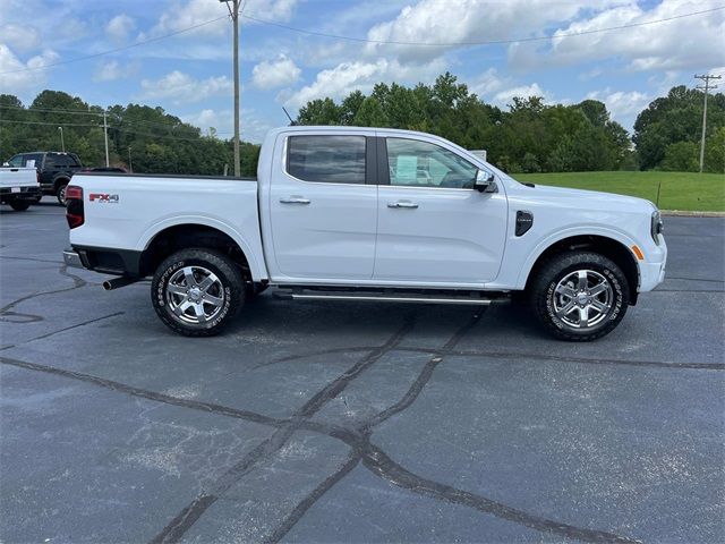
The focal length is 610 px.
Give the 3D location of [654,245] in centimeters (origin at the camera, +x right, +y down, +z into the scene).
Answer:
(265, -24, 554)

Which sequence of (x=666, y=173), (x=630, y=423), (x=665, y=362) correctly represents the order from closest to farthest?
(x=630, y=423) < (x=665, y=362) < (x=666, y=173)

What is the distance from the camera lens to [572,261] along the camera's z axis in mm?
5504

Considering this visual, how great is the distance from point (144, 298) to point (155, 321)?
1.17 metres

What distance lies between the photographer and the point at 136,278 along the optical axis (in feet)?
19.6

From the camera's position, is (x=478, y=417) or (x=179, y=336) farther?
(x=179, y=336)

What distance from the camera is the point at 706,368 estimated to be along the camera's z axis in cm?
495

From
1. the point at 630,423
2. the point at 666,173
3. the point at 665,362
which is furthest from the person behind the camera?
the point at 666,173

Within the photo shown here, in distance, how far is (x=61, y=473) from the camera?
10.8 ft

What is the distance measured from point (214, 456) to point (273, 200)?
8.78 feet

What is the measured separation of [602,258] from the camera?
217 inches

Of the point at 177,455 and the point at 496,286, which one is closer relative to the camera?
the point at 177,455

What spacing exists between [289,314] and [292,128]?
2.03m

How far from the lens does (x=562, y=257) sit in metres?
5.57

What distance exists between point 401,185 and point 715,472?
10.8ft

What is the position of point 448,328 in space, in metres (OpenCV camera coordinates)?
(0.86, 0.56, 6.12)

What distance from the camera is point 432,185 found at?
5.51m

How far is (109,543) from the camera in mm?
2699

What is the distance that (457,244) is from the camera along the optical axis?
550cm

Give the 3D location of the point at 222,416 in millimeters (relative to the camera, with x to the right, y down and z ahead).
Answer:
(-919, 949, 4004)

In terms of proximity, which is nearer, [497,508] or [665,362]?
[497,508]

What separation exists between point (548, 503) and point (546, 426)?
922mm

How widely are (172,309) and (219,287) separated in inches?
19.2
